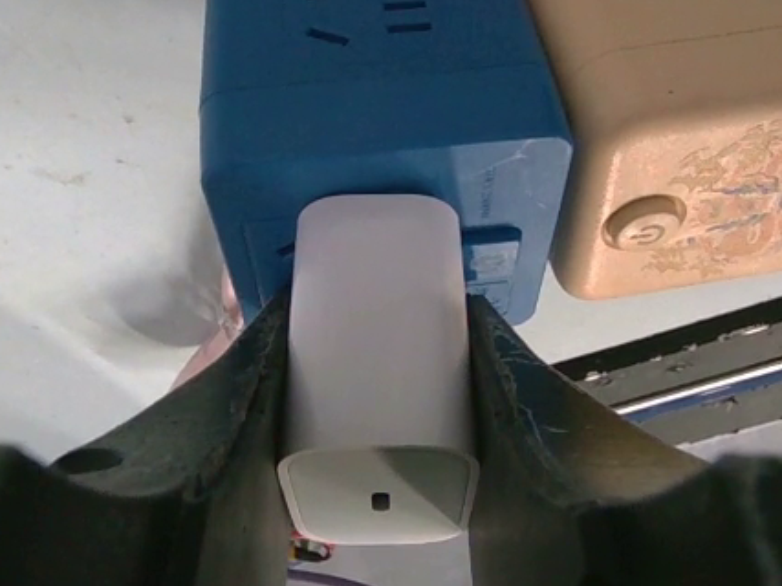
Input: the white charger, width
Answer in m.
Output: The real width of the white charger is roughly 0.025 meters.
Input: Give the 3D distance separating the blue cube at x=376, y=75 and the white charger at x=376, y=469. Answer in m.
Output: The real-world distance between the blue cube at x=376, y=75 and the white charger at x=376, y=469 is approximately 0.059 meters.
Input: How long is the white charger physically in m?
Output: The real-world length of the white charger comes to approximately 0.054 meters.
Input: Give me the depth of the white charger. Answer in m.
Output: The z-distance from the camera to the white charger is 0.109 meters.
